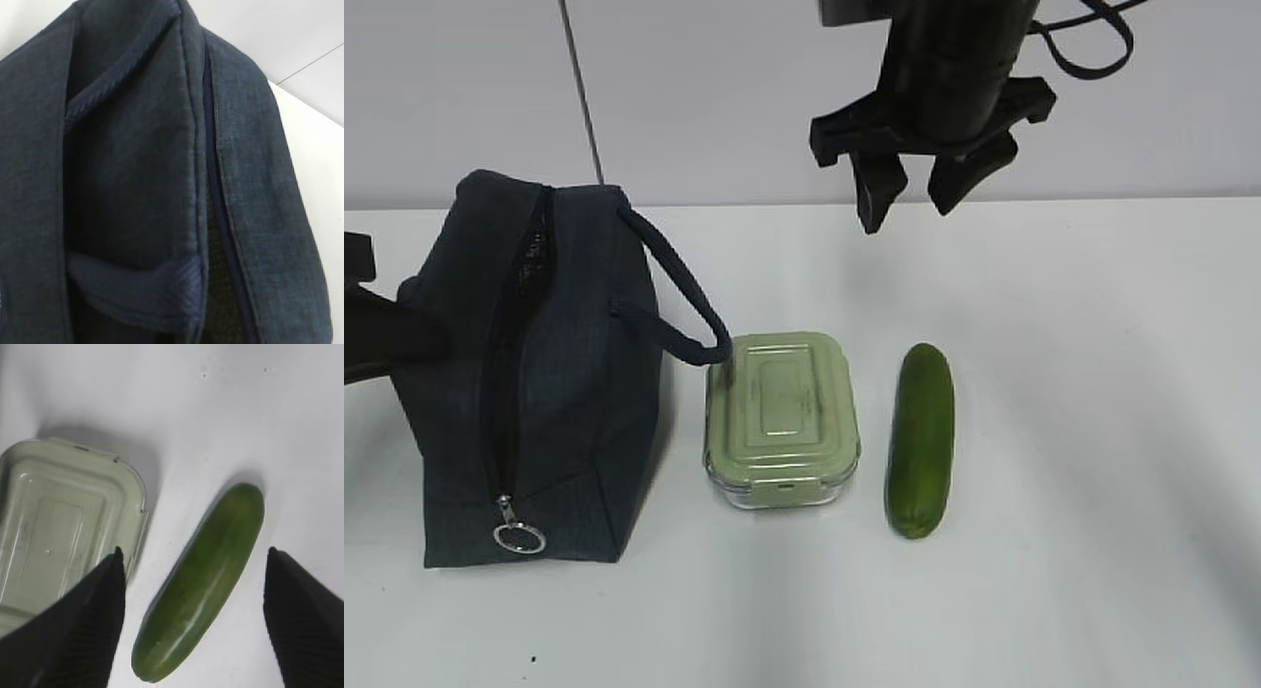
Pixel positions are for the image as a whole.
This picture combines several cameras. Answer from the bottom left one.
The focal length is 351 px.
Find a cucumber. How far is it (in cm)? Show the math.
Pixel: (203, 580)
Edge pixels: (175, 563), (228, 595)
Apparent size = √((228 − 175)² + (595 − 563)²) = 62 px
Real size ≈ 5.0 cm
Distance from the camera = focal length × real size ÷ apparent size = 351 × 5.0 ÷ 62 = 28.3 cm
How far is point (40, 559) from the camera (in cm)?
24.1
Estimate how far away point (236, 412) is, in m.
0.29
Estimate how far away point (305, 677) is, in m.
0.09
